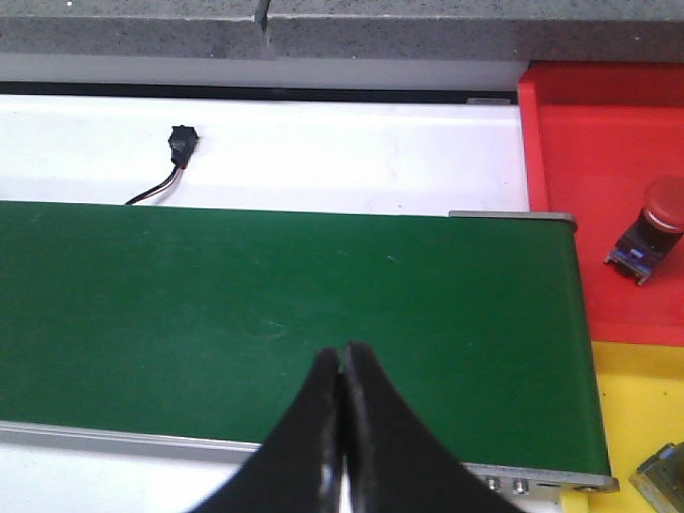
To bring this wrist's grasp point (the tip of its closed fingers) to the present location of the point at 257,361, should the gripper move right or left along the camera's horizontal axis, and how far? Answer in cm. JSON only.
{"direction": "left", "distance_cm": 4.9}

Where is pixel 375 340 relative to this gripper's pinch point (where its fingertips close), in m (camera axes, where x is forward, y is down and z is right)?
(0.183, 0.023, 0.018)

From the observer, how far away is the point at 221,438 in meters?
0.278

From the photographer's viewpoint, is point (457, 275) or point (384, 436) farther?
point (457, 275)

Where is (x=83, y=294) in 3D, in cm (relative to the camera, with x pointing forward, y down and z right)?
(33.0, 3.1, -15.8)

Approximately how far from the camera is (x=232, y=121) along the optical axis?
0.492 metres

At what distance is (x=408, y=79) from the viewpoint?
0.475 m

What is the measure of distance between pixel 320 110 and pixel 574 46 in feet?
0.712

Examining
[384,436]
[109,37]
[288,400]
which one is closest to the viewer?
[384,436]

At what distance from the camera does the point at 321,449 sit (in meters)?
0.075

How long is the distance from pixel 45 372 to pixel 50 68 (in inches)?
13.21

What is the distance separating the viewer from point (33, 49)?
0.475 m

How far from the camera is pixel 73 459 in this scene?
34.3cm

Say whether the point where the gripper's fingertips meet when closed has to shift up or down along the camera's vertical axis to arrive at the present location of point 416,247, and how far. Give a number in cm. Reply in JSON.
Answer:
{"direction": "up", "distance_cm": 3.0}

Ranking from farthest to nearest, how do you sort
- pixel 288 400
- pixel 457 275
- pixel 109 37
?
1. pixel 109 37
2. pixel 457 275
3. pixel 288 400

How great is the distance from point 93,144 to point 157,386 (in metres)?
0.288

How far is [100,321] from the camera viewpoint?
1.048 feet

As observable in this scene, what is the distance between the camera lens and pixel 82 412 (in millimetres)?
291

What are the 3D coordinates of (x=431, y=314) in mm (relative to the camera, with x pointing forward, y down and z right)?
(304, 41, 54)

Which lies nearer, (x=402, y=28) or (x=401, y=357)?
(x=401, y=357)

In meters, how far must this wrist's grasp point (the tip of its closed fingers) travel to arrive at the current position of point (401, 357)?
0.182

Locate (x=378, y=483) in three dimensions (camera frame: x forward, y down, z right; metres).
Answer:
(0.066, 0.030, 0.005)

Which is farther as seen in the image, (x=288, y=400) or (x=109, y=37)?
(x=109, y=37)

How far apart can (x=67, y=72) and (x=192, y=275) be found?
311 millimetres

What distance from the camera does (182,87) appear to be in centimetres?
51.5

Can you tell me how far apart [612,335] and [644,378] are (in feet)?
0.138

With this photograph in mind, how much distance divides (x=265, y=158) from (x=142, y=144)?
11.8 cm
